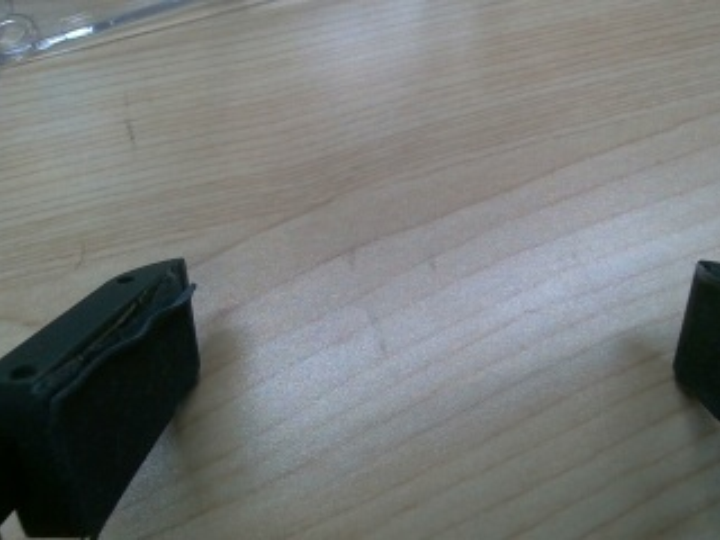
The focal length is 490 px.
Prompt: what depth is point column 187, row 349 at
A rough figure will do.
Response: 0.08 meters

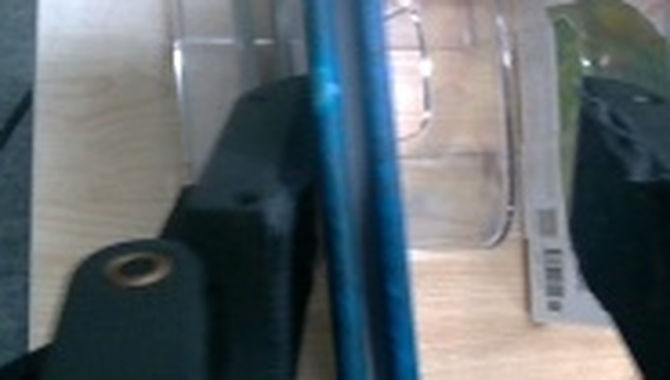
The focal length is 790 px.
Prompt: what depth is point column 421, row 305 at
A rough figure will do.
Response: 0.38 meters

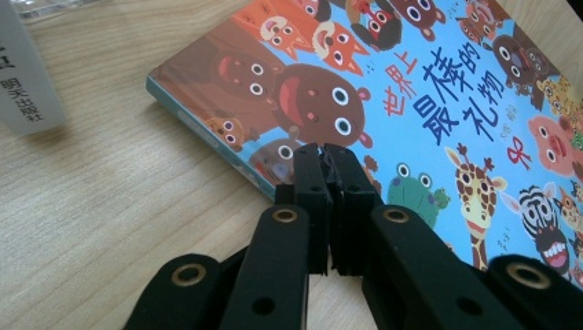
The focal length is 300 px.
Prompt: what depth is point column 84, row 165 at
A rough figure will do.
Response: 0.11 meters

